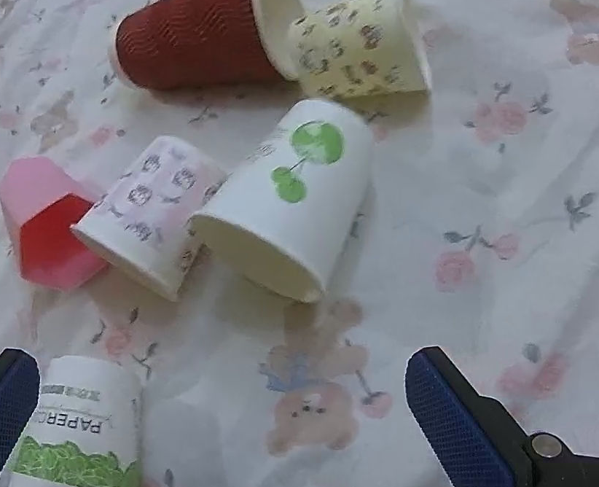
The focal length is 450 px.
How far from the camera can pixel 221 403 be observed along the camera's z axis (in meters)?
0.22

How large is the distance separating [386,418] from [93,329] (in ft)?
0.60

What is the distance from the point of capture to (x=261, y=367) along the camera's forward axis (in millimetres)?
219

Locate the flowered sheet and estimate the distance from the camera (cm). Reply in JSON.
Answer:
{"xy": [568, 192], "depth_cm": 20.0}

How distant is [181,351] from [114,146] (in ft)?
0.55

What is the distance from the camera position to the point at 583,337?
0.569 feet

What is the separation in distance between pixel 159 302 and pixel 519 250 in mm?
200

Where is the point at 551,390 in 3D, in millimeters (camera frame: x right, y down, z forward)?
(115, 65, 170)

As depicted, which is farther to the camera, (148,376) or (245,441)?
(148,376)

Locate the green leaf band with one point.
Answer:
(70, 451)

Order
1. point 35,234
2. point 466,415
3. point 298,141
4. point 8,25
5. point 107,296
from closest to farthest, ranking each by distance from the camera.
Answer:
1. point 466,415
2. point 298,141
3. point 35,234
4. point 107,296
5. point 8,25

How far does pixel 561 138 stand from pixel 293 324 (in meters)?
0.18

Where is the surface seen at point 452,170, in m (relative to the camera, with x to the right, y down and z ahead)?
(0.083, -0.038, 0.231)

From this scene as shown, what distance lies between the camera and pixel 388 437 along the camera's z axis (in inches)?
7.38

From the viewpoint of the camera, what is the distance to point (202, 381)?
0.23 m

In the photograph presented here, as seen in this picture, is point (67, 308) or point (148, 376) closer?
point (148, 376)

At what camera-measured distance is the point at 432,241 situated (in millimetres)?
221

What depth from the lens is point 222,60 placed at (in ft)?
0.83

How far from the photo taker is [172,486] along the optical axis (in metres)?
0.20
